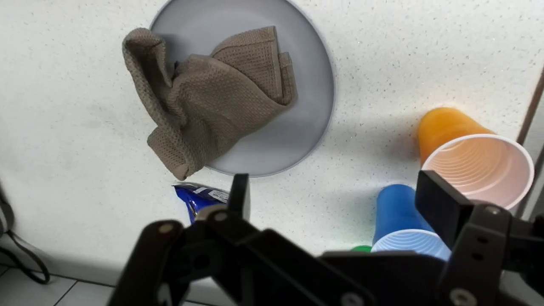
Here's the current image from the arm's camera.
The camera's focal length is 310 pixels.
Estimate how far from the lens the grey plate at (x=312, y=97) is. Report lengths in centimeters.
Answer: 40.0 centimetres
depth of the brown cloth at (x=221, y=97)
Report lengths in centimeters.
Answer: 40.9 centimetres
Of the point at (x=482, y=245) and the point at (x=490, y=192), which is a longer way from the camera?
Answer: the point at (x=490, y=192)
